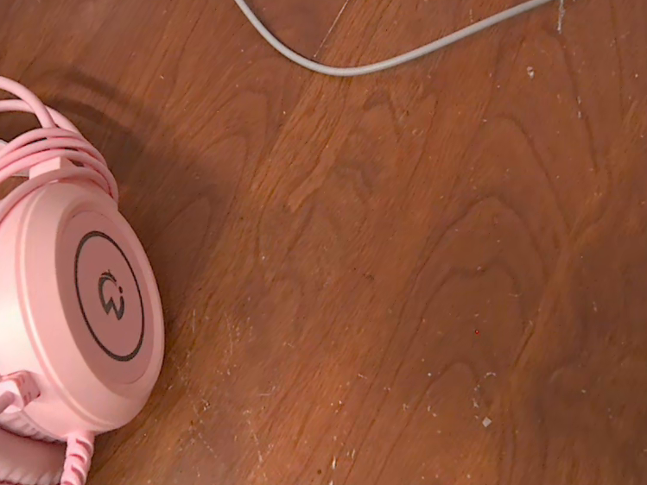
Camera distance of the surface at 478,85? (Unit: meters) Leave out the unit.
0.304
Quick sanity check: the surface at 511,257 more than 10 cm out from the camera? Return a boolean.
true
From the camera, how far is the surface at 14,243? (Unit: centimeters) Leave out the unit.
19.4
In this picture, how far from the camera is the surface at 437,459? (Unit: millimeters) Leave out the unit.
253
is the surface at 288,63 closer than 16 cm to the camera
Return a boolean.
false
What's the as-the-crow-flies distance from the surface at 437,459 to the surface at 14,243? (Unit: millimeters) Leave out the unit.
187
